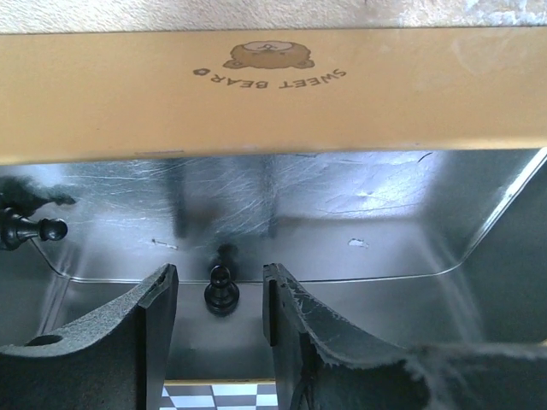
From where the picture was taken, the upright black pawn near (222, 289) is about 15 cm away.
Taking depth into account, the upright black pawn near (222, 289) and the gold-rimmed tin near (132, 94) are 10 cm apart.
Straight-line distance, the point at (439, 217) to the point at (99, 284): 15 cm.
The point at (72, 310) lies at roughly 16 cm from the camera.
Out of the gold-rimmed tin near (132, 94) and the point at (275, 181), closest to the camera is the gold-rimmed tin near (132, 94).
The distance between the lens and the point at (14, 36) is 9 cm.
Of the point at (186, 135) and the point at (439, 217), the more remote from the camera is the point at (439, 217).
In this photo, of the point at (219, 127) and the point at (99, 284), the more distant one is the point at (99, 284).
